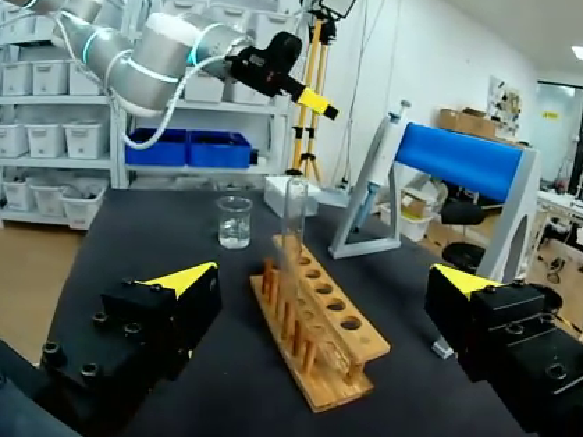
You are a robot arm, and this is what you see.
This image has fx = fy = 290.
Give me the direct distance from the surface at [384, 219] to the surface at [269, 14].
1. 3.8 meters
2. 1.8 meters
2

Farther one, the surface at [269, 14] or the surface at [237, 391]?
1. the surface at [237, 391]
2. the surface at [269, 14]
2

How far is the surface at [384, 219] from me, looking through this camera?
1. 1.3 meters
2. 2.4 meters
2

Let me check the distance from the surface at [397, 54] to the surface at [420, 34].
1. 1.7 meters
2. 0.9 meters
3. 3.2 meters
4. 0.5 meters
4

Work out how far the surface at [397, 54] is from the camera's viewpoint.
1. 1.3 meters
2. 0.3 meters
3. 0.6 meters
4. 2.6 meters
4

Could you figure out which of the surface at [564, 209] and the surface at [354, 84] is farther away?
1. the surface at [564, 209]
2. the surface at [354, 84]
2

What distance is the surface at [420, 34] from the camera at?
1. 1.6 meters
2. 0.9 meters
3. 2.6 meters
3

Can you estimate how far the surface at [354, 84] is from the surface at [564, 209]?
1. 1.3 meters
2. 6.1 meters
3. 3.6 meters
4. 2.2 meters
4

